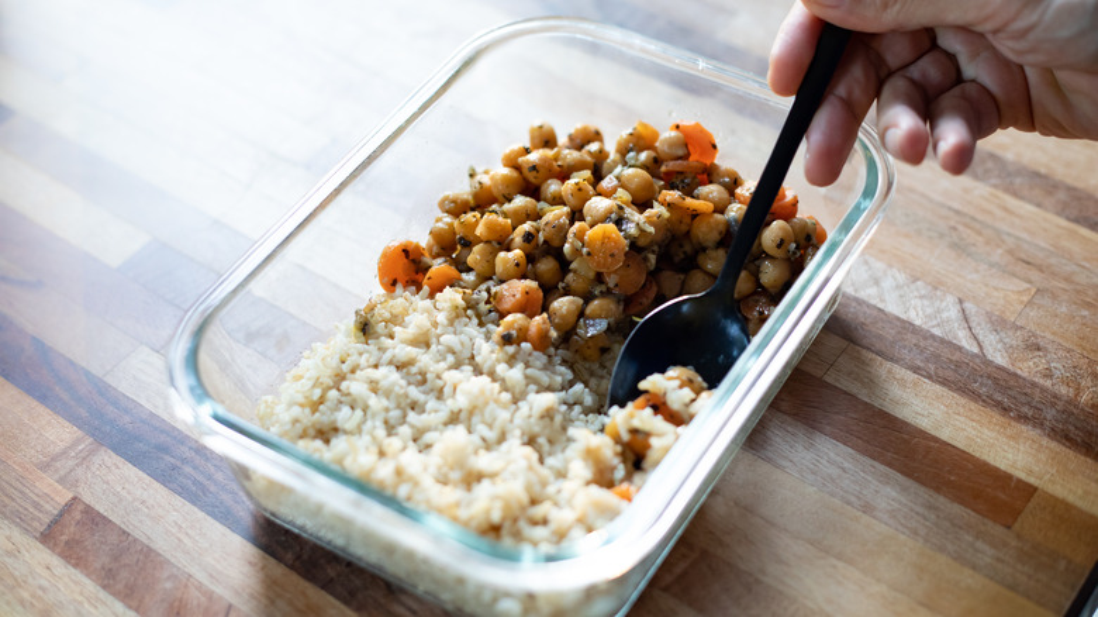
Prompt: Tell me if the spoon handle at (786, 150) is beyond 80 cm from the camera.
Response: no

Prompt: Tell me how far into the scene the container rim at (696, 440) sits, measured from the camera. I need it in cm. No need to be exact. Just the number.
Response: 35

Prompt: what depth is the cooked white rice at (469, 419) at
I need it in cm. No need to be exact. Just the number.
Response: 38

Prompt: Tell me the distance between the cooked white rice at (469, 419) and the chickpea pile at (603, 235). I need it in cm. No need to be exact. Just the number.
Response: 6

